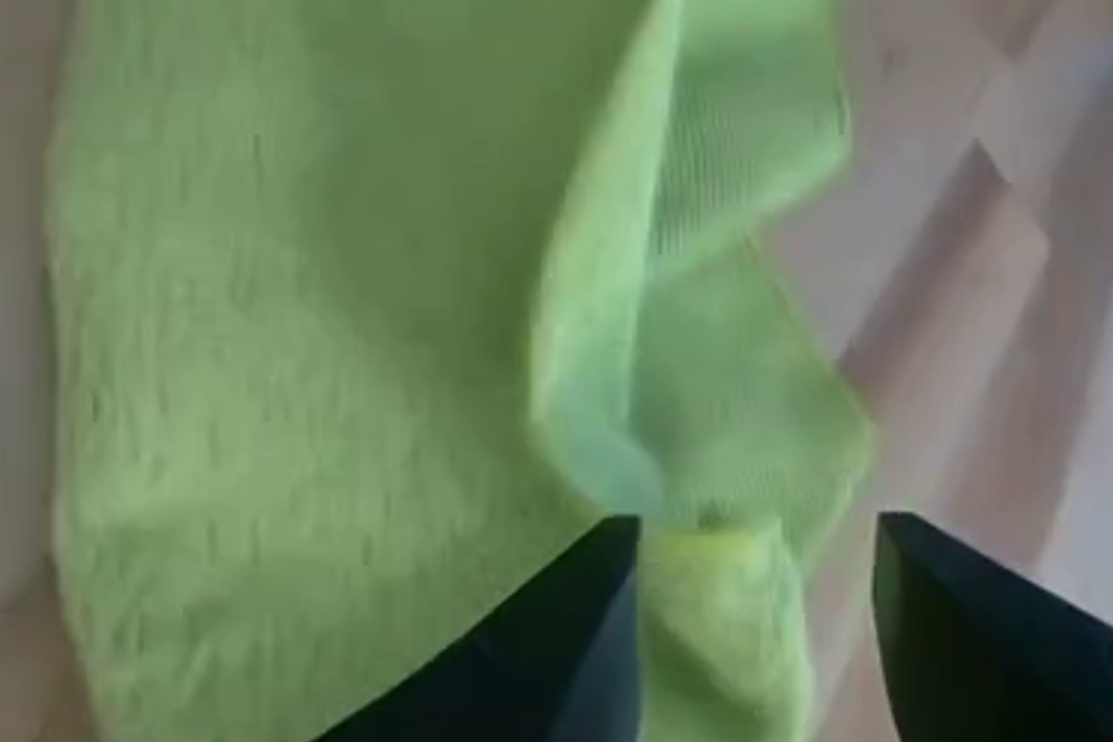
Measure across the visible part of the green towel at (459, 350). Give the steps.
Real span ~ 15.4 cm
Edge pixels: (61, 350), (815, 350)
Apparent span = 815 - 61 = 754 px
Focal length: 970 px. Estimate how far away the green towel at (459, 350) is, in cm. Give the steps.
Depth = focal length * real span / apparent span = 970 * 15.4 / 754 = 19.8 cm
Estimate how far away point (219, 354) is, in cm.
15.6
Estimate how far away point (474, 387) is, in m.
0.181
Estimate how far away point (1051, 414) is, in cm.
28.5
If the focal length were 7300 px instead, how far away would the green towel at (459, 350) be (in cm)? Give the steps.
Depth = focal length * real span / apparent span = 7300 * 15.4 / 754 = 149.1 cm
